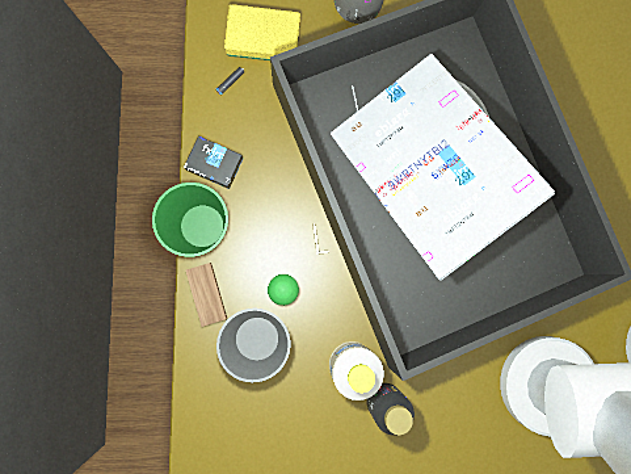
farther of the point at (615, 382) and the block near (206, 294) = the block near (206, 294)
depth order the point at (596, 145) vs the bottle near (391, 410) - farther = the point at (596, 145)
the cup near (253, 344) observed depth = 35 inches
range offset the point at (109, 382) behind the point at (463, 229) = 32 inches
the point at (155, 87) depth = 64 inches
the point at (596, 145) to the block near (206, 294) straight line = 22 inches
